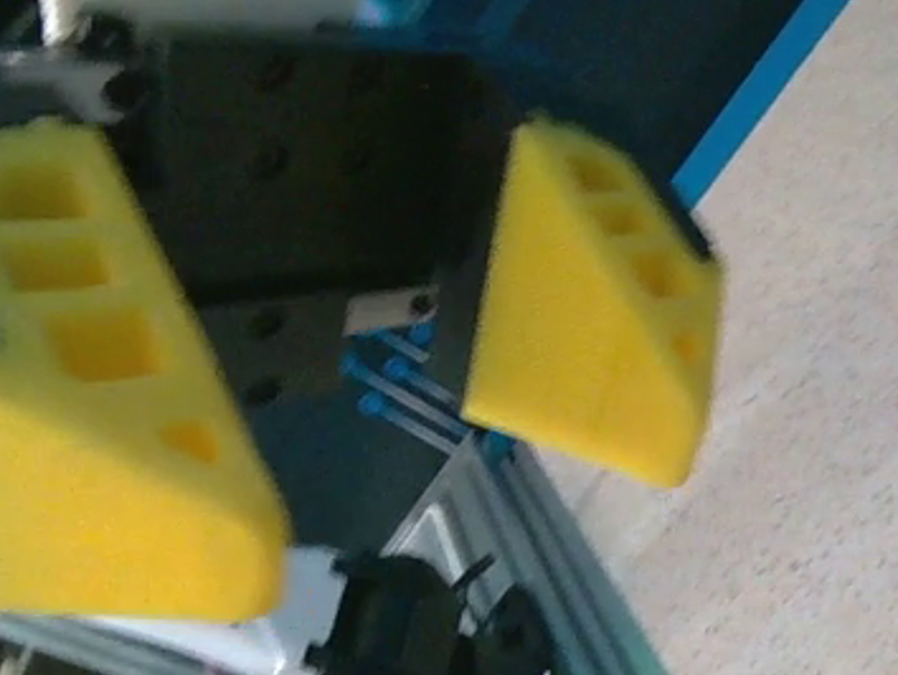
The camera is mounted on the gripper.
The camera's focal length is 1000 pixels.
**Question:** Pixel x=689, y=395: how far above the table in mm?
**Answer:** Its height is 261 mm.

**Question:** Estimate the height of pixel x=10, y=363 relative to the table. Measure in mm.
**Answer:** It's 336 mm up.

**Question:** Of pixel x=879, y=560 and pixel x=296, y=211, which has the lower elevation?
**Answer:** It's pixel x=879, y=560.

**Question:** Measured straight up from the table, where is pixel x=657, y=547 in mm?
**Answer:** It's 0 mm up.

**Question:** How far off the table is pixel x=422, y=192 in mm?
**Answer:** Its height is 292 mm.

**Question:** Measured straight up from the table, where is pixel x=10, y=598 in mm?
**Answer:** It's 324 mm up.

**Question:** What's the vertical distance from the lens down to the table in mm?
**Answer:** It's 338 mm up.

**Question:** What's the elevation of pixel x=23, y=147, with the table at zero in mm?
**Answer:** It's 347 mm up.

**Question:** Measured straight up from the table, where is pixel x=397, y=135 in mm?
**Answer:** Its height is 303 mm.

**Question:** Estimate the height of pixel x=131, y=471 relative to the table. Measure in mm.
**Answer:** Its height is 322 mm.

